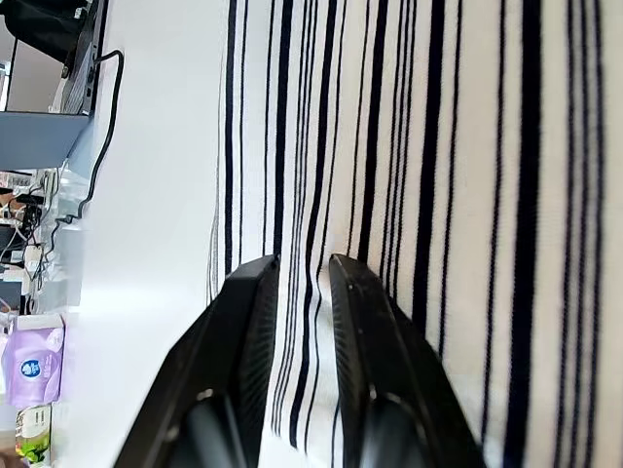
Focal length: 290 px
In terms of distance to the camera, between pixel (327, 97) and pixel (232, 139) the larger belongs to pixel (232, 139).
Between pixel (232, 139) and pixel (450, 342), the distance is 13.7 centimeters.
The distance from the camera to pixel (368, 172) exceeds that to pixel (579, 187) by 3.5 centimeters.
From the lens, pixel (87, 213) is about 37.6 centimeters away.
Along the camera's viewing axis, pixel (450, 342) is 7.3 centimeters out.
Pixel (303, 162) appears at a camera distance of 11.4 centimeters.
